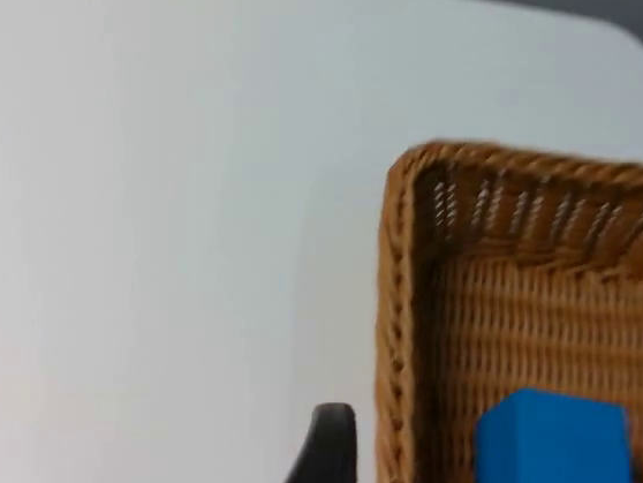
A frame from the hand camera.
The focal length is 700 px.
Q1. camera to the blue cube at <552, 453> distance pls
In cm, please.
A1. 32.0 cm

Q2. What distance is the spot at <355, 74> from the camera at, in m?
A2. 0.519 m

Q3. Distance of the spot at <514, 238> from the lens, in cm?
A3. 41.5 cm

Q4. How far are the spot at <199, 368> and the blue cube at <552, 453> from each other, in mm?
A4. 183 mm

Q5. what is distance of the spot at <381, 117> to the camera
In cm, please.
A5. 50.1 cm

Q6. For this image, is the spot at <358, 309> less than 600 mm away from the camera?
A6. yes

